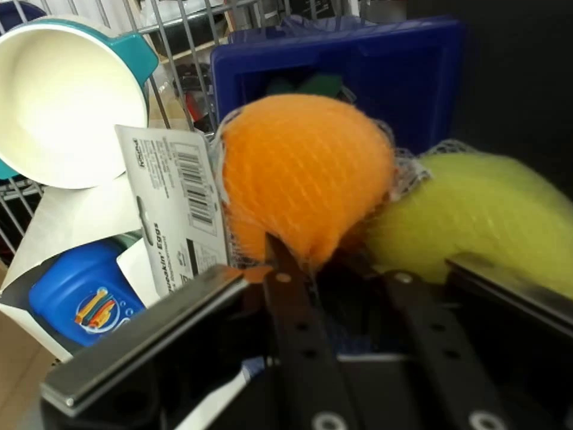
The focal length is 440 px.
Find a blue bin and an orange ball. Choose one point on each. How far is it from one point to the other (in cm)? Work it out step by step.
Blue bin: at (395, 60), depth ≈ 23.9 cm
Orange ball: at (307, 174), depth ≈ 14.2 cm
Difference across the image ≈ 9.7 cm
Depth difference = 23.9 − 14.2 = 9.7 cm
Straight-line distance = √(difference across the image² + depth difference²) = √(9.7² + 9.7²) = 13.7 cm
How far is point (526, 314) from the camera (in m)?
0.112
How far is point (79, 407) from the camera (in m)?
0.080
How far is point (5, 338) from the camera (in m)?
0.466
